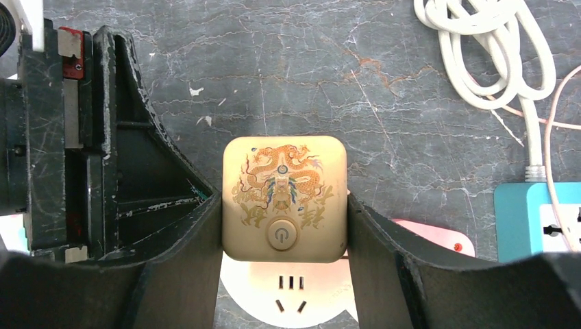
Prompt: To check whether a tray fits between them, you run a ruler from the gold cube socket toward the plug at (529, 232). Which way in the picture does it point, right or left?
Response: right

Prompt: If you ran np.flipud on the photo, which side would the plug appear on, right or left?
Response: right

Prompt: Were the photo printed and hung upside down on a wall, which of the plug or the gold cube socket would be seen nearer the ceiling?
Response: the plug

